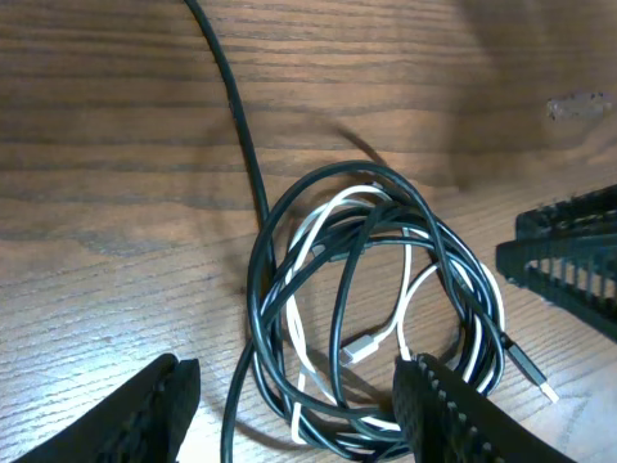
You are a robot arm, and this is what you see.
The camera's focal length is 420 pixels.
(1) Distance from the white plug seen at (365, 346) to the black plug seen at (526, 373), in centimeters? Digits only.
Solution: 14.6
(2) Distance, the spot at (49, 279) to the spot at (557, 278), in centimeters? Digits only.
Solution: 21.1
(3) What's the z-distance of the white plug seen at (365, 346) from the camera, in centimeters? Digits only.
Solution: 22.6
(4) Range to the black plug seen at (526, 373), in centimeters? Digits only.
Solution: 29.5
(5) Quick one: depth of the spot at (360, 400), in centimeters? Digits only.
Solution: 23.0
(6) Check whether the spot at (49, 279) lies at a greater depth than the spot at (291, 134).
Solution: Nope
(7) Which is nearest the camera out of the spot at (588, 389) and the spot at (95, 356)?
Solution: spot at (95, 356)
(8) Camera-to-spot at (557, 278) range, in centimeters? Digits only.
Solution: 18.4
